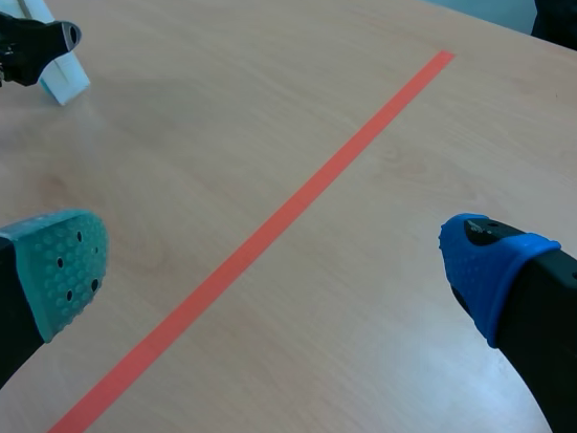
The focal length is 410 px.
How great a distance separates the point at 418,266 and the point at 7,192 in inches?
16.30

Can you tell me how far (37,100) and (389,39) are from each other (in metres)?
0.453

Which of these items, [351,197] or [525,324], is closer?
[525,324]

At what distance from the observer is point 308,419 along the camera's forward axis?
0.290 m

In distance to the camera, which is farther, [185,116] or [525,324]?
[185,116]

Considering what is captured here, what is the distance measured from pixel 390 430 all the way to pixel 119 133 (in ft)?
1.325

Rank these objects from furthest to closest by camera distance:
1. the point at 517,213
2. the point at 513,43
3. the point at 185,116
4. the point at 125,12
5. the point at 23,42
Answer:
the point at 125,12
the point at 513,43
the point at 185,116
the point at 23,42
the point at 517,213

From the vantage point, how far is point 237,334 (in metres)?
0.329

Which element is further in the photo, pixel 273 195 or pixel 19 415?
pixel 273 195

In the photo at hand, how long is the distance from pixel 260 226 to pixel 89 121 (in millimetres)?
258

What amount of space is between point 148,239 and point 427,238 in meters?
0.257

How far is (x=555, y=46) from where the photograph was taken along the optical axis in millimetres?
510

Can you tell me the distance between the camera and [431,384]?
0.973 ft

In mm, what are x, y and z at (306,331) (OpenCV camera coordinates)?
(14, 92, 326)

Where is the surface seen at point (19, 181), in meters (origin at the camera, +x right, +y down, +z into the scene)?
(-0.280, -0.036, 0.440)

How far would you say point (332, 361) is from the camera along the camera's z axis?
31.2 cm

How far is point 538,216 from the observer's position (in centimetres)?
36.9

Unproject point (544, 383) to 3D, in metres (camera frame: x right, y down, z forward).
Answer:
(0.052, 0.034, 0.080)

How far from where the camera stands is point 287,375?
1.011 feet

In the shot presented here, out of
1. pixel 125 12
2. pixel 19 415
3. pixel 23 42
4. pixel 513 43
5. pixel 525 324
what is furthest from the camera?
pixel 125 12

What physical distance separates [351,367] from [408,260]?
0.349 ft

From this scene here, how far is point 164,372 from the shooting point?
1.036 feet

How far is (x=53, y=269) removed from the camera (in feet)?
0.318
